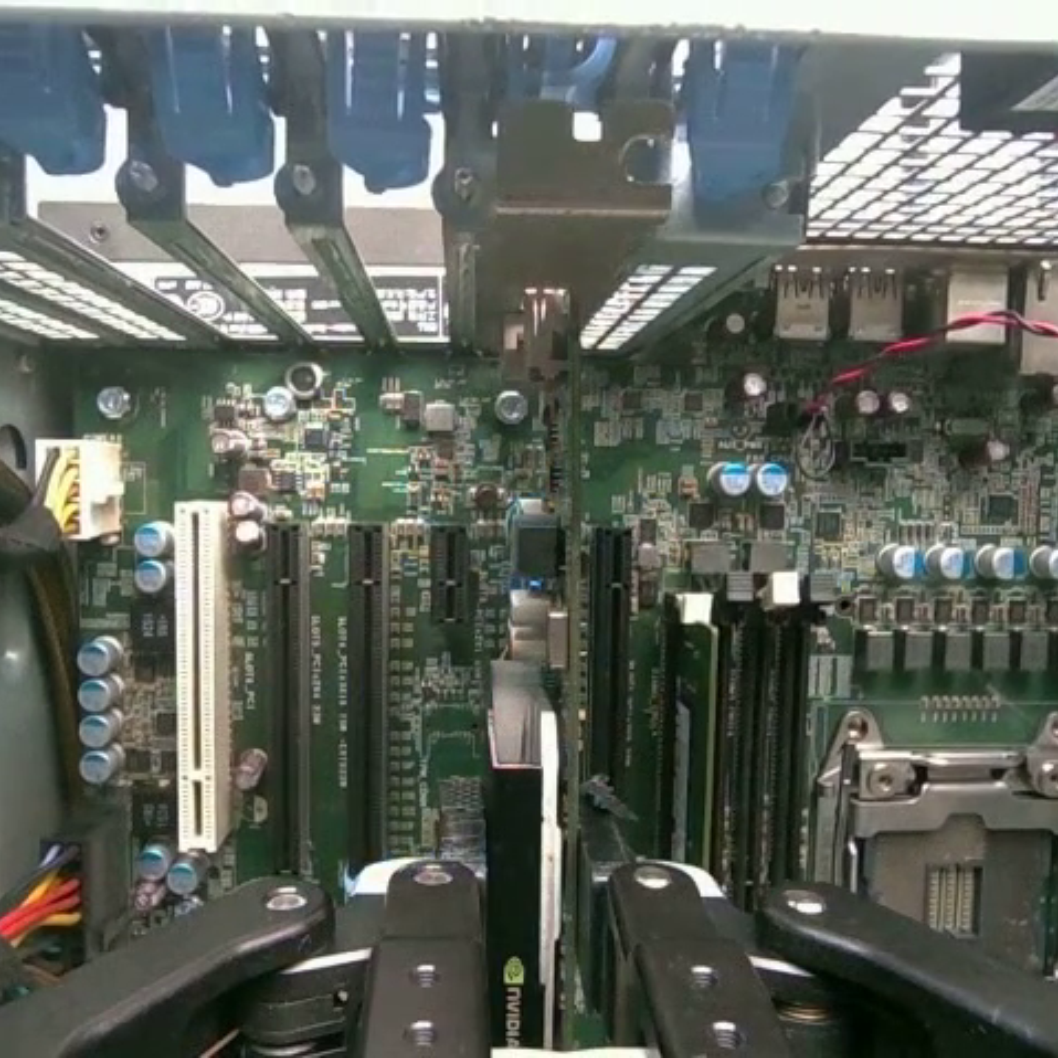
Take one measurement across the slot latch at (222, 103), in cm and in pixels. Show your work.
Physical span: about 1.2 cm
Edge pixels: (160, 114), (264, 96)
Span in pixels = sqrt((264 - 160)^2 + (114 - 96)^2) = 106 px
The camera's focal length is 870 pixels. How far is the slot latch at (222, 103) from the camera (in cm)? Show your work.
Depth = focal length * physical span / span in pixels = 870 * 1.2 / 106 = 9.8 cm
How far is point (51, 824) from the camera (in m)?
0.22
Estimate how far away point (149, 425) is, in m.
0.22
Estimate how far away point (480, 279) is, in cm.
13.7
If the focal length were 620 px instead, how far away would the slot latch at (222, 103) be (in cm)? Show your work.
Depth = focal length * physical span / span in pixels = 620 * 1.2 / 106 = 7.0 cm
